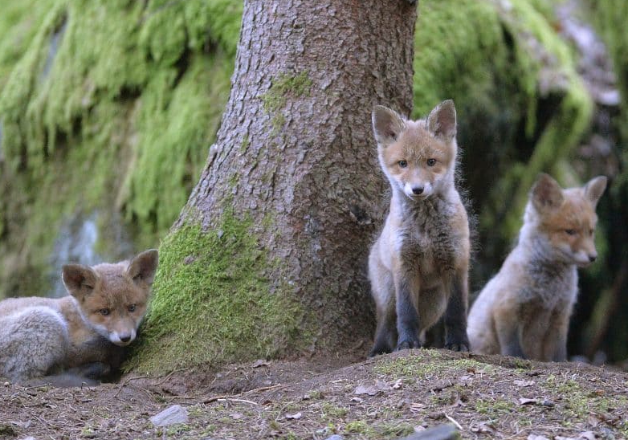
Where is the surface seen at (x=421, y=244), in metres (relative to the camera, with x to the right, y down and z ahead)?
(0.78, 0.18, 11.82)

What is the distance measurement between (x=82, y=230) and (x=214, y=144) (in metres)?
3.93

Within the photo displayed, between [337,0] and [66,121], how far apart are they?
5.53m

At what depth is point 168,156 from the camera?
15708 millimetres

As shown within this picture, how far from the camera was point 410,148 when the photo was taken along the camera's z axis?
463 inches

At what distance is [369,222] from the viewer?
1274cm

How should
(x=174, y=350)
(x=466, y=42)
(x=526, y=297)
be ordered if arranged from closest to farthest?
1. (x=174, y=350)
2. (x=526, y=297)
3. (x=466, y=42)

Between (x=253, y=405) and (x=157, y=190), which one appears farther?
(x=157, y=190)

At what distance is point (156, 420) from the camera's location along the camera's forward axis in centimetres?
959

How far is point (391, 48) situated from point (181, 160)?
11.6 ft

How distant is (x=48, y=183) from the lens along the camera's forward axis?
17245 millimetres

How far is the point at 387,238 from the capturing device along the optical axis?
12.0 m

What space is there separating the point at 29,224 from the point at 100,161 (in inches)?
43.6

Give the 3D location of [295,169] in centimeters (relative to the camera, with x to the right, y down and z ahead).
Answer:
(-14, -38, 1222)

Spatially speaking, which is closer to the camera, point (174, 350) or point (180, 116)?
point (174, 350)

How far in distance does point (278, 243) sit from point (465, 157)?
17.2ft

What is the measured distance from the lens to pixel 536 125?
61.2 feet

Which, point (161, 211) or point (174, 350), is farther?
point (161, 211)

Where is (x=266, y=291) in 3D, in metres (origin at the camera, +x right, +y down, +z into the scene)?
(-0.35, 0.53, 11.96)

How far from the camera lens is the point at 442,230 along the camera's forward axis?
39.2 ft

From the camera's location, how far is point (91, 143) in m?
17.0

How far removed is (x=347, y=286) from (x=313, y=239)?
0.52 meters

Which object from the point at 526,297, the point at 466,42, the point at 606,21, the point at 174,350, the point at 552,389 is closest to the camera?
the point at 552,389
